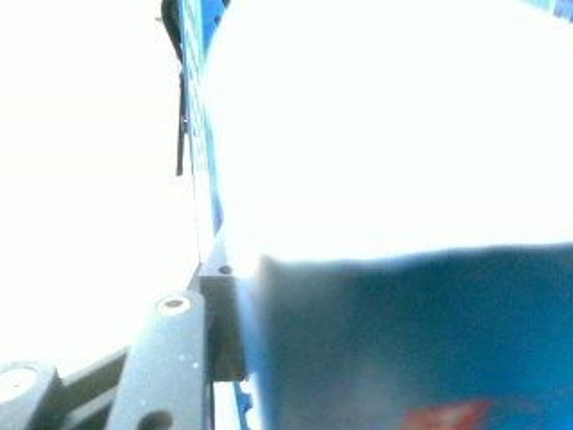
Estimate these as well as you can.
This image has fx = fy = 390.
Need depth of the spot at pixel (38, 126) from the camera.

It's 59.2 inches away.

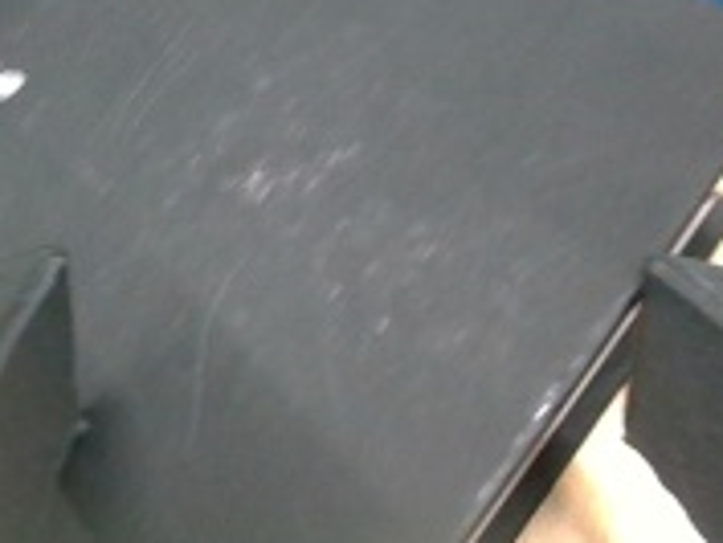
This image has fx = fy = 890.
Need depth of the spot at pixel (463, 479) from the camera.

It's 3.4 inches away.

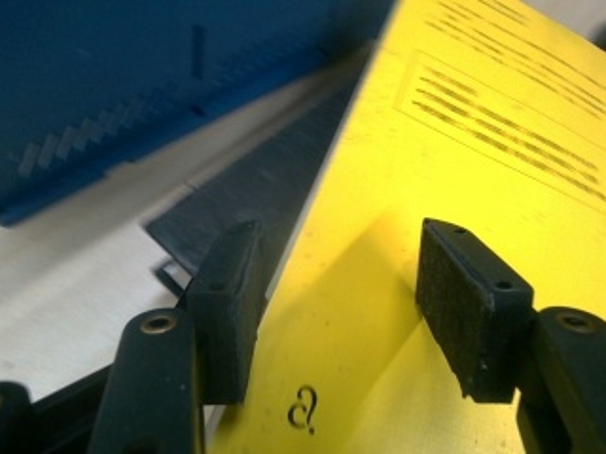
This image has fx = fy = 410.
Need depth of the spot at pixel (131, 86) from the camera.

It's 5.6 inches away.

